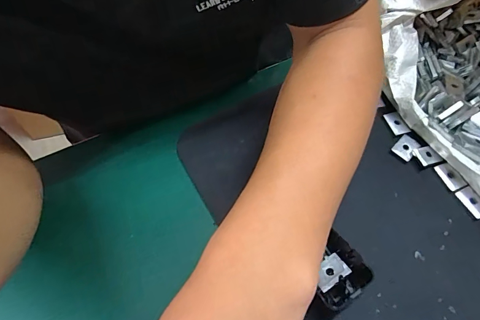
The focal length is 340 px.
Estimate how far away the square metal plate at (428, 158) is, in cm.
34.3
